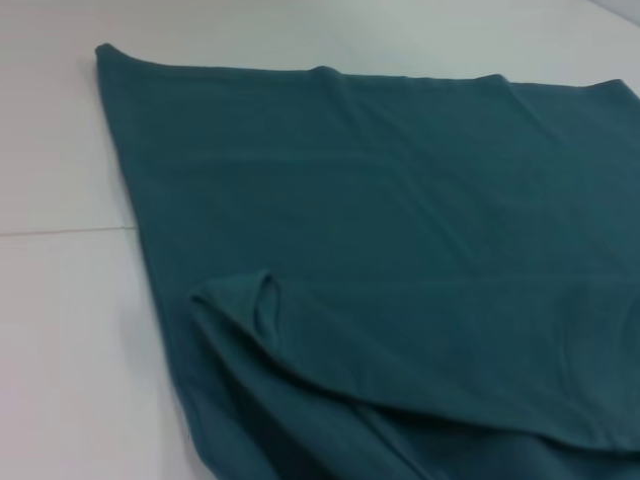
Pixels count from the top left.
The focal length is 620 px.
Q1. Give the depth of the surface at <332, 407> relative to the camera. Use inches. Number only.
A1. 9.8

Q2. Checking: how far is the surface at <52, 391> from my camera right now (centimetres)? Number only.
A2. 23.0

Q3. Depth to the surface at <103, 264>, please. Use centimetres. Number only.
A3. 29.0

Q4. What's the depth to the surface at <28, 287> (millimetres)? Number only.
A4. 269

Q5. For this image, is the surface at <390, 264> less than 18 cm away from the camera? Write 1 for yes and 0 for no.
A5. 0

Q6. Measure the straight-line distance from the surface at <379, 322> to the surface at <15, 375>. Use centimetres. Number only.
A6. 15.6

